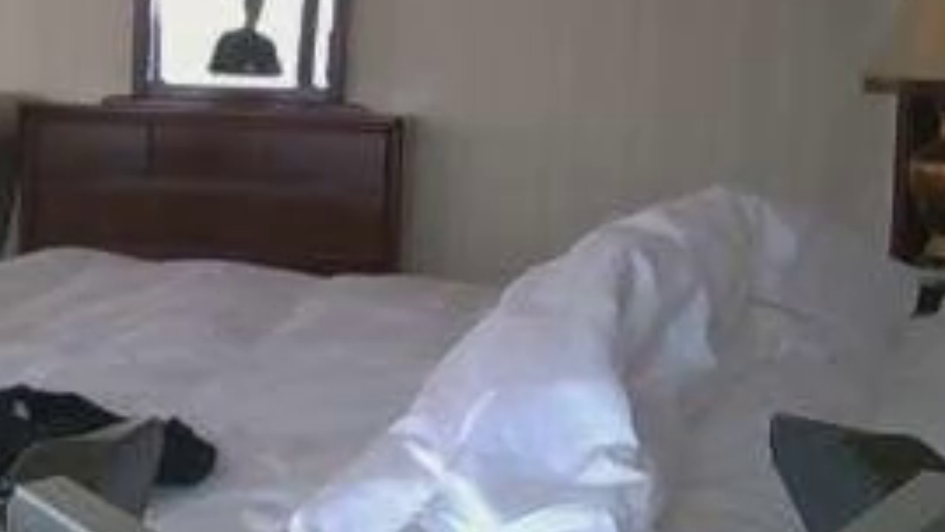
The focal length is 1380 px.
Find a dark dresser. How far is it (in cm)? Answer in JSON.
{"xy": [145, 180], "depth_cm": 406.4}
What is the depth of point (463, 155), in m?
4.47
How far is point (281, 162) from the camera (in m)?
4.04
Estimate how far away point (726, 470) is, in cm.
114.3
